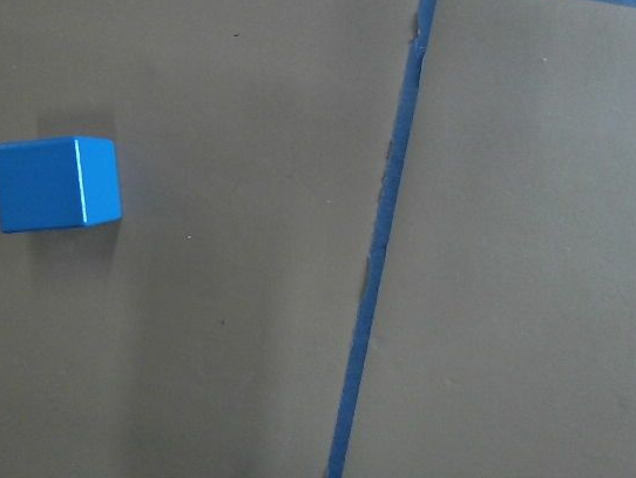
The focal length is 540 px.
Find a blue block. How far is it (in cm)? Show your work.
Position in the image: (56, 183)
Endpoints: (52, 139), (60, 227)
Apparent size = sqrt((60 - 52)^2 + (227 - 139)^2) = 88 px
Physical size ≈ 4.7 cm
Distance = focal length * physical size / apparent size = 540 * 4.7 / 88 = 28.8 cm
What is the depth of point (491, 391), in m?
0.330
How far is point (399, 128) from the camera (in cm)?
32.6
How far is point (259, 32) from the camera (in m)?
0.329
